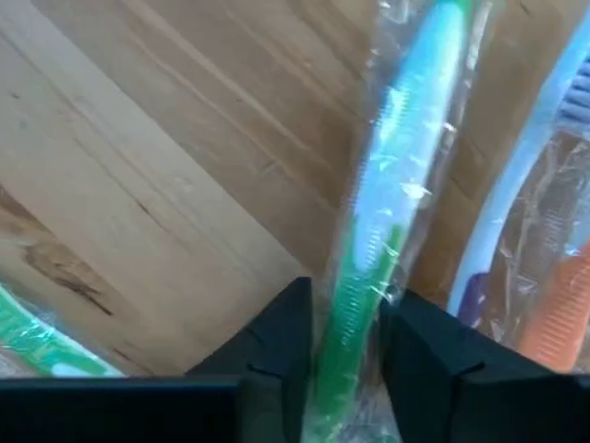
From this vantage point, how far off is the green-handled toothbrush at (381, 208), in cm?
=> Estimated at 8.3 centimetres.
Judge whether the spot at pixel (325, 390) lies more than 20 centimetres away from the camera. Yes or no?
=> no
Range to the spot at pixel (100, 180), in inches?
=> 3.9 inches.
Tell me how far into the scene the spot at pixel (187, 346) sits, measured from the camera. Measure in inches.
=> Roughly 4.2 inches from the viewpoint.
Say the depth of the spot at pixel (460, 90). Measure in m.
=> 0.088 metres or so.
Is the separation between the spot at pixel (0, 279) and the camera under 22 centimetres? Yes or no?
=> yes
